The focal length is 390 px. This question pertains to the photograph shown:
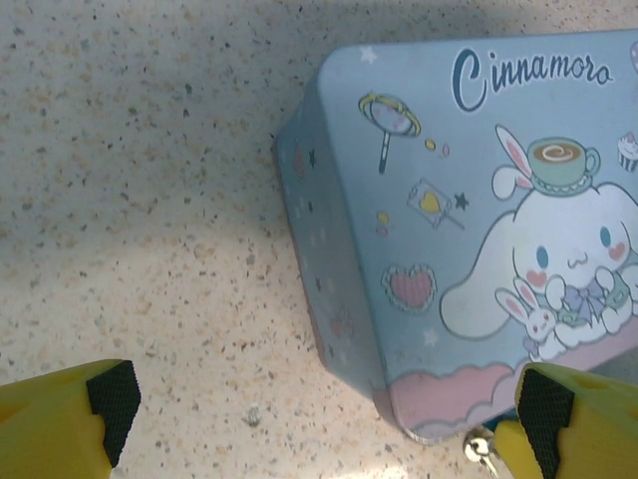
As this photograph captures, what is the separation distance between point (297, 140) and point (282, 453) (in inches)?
5.53

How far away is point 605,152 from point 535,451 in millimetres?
127

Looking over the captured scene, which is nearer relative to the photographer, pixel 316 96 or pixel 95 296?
pixel 316 96

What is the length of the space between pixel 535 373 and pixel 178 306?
138 mm

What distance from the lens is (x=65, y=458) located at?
0.07 meters

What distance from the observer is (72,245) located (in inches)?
6.22

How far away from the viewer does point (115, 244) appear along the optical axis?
6.42 inches

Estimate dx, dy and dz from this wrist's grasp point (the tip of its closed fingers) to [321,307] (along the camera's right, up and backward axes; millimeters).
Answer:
(0, 5, -72)

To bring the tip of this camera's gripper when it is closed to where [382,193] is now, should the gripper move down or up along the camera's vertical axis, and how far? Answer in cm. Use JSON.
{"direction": "up", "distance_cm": 4.8}

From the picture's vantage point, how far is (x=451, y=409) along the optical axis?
0.406 ft

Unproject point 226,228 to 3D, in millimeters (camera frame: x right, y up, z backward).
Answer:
(-42, 5, -179)

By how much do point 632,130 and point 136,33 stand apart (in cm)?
21.9

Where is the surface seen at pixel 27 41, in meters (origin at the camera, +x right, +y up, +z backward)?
(-0.120, 0.082, -0.159)

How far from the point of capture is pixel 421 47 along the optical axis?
0.426 ft

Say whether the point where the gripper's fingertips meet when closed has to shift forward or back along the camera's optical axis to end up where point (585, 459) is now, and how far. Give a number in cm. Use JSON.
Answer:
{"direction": "back", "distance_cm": 2.3}

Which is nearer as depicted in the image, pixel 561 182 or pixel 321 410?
pixel 561 182

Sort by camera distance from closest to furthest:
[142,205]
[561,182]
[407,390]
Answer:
[407,390] < [561,182] < [142,205]

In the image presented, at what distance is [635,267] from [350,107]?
0.14m

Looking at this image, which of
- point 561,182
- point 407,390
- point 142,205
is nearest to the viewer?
point 407,390

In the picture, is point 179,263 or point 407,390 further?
point 179,263

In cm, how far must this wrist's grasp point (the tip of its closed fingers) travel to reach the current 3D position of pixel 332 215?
5.5

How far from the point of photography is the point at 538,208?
5.57 inches

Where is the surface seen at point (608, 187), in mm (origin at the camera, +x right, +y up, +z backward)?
(116, 21, -154)

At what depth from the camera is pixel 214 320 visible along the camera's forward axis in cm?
17.4

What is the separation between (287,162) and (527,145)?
0.312ft

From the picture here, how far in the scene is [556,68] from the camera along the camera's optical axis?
15.0 cm

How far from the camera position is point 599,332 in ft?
0.48
